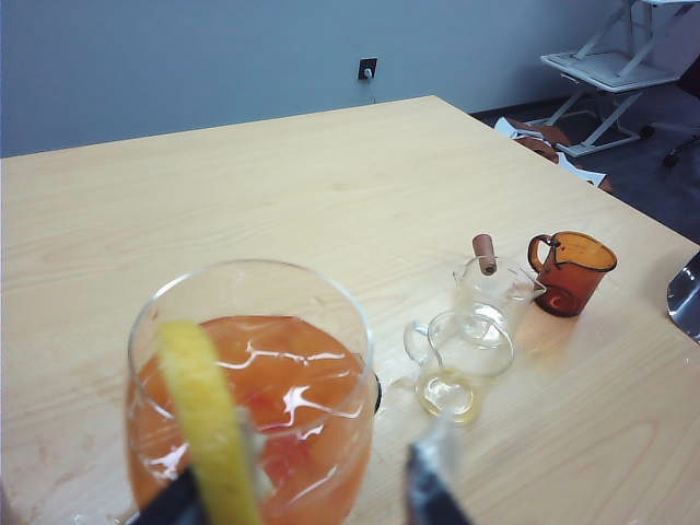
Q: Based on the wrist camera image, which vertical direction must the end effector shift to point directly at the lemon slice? up
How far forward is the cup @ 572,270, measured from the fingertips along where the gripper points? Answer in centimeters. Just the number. 31.8
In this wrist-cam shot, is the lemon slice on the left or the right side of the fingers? left
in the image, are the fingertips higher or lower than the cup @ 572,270 lower
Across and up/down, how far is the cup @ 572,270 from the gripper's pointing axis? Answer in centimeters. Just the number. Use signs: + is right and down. (19.4, 13.8)
